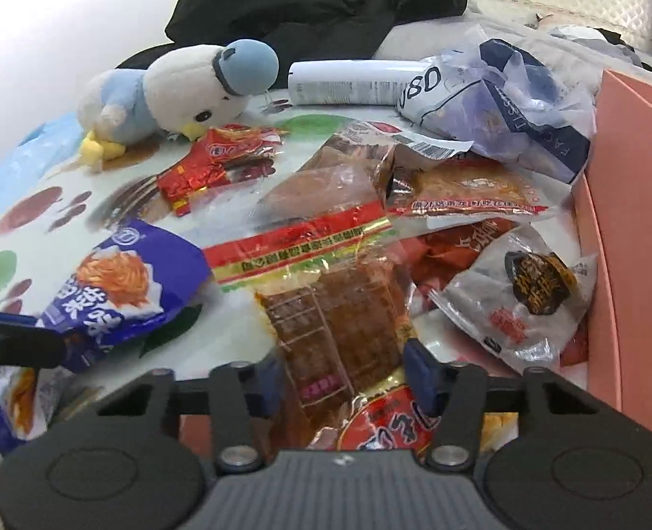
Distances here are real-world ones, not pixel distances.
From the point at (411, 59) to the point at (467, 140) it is 279 millimetres.
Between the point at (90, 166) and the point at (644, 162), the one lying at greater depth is the point at (90, 166).
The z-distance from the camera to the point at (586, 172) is 229 millimetres.
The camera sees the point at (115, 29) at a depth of 1067 millimetres.
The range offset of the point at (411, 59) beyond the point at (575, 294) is 318 millimetres.
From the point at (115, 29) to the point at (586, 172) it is 1650 millimetres.
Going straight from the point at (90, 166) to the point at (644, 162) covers 542 millimetres.
